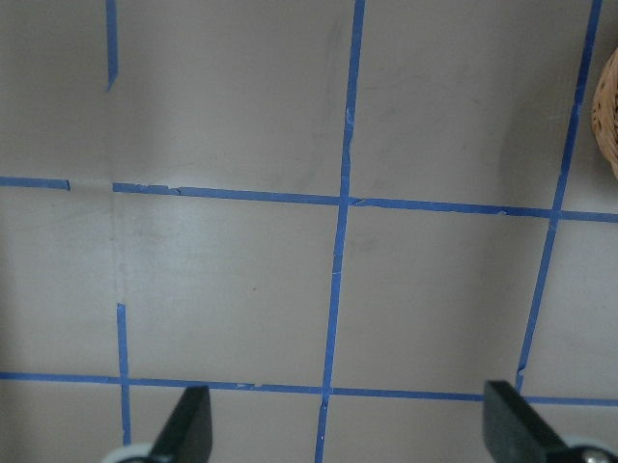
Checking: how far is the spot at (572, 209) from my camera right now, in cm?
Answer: 49.6
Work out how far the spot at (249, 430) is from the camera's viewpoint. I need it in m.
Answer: 0.564
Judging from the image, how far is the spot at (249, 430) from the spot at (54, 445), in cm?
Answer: 24.9
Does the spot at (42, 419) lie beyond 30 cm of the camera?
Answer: Yes
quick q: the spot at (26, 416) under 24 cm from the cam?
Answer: No
